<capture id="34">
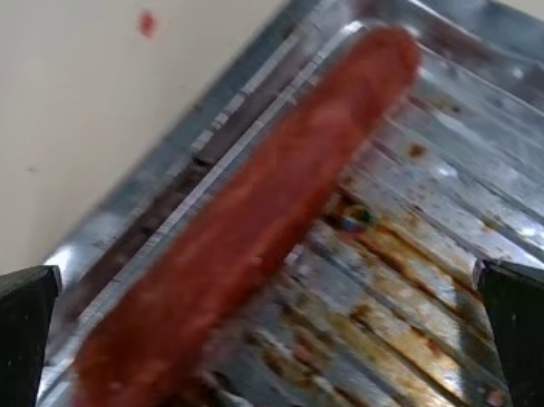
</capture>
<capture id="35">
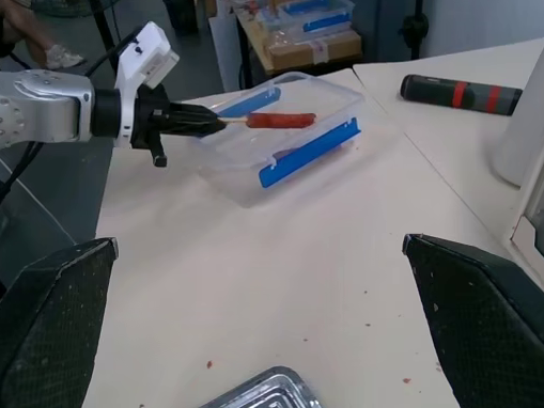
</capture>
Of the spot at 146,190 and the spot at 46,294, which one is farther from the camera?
spot at 146,190
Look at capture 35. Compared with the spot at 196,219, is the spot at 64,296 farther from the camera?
No
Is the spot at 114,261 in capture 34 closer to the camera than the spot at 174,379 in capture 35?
Yes
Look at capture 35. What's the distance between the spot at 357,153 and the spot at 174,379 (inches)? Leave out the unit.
13.8
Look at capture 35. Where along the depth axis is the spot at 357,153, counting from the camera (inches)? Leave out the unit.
21.5
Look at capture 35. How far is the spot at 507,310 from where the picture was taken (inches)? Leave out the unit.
2.7
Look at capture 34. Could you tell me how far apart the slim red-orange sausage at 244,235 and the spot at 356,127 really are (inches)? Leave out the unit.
1.3
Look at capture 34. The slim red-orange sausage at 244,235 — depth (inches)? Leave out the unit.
4.7
